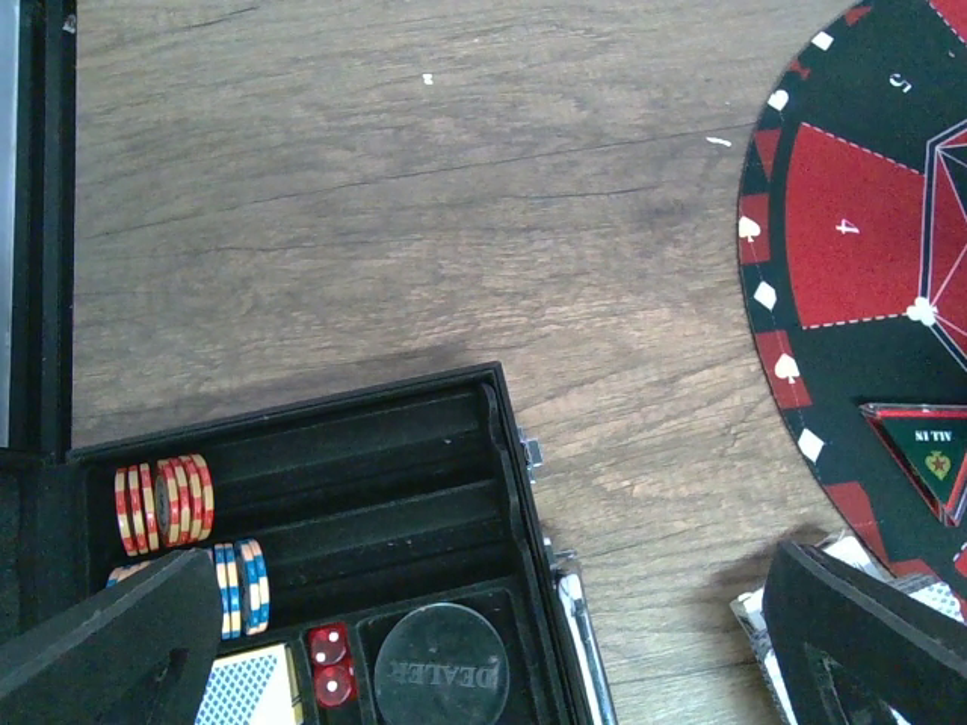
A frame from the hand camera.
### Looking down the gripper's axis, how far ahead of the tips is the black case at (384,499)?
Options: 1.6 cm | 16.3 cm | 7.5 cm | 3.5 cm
16.3 cm

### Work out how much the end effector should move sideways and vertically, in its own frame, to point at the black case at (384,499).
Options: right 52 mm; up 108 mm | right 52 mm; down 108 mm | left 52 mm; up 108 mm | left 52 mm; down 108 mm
left 52 mm; down 108 mm

